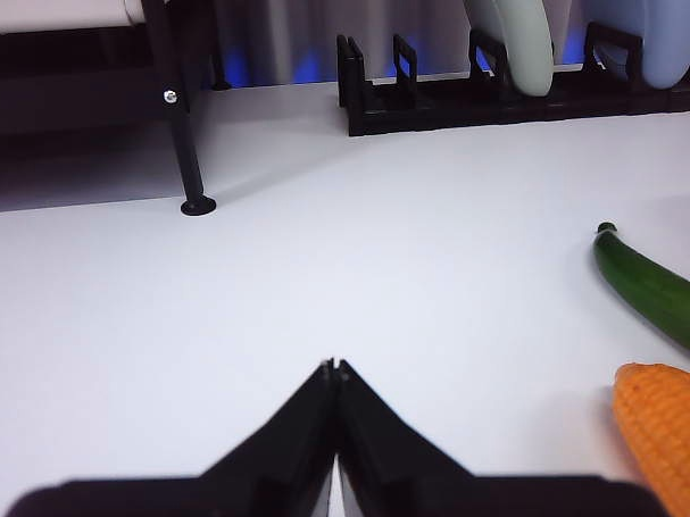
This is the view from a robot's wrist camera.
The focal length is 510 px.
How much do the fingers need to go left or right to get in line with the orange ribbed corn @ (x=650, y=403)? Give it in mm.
Best guess: 124 millimeters right.

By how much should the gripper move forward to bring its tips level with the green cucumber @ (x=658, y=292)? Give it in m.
About 0.144 meters along the axis.

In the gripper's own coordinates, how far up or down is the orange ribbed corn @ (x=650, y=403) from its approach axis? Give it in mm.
The gripper should go 47 millimeters down.

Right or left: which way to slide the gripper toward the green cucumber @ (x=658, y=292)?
Looks like right.

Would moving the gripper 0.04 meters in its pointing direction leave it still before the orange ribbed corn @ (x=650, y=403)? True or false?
true

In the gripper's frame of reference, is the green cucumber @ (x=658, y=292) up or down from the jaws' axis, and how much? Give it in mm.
You'd move 36 millimeters down.

